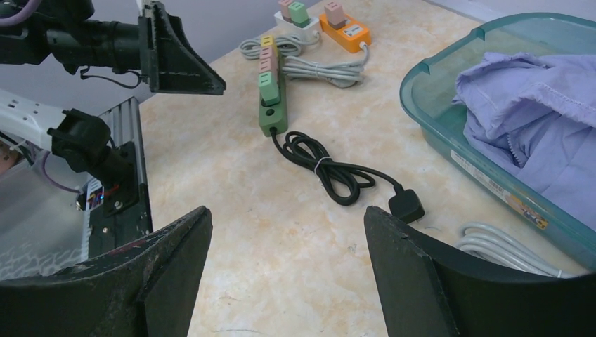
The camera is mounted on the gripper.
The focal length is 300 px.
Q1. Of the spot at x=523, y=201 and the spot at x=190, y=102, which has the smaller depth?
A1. spot at x=523, y=201

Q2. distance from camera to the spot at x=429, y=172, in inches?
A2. 16.3

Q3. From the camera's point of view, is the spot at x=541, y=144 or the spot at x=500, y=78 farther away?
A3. spot at x=500, y=78

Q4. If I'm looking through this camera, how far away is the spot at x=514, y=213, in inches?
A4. 13.7

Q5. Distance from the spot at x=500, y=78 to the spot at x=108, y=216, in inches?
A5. 25.9

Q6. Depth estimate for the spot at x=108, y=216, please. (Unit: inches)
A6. 21.9

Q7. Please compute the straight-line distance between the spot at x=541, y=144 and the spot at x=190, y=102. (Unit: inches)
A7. 26.4

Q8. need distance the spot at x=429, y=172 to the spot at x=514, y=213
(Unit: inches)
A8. 4.2

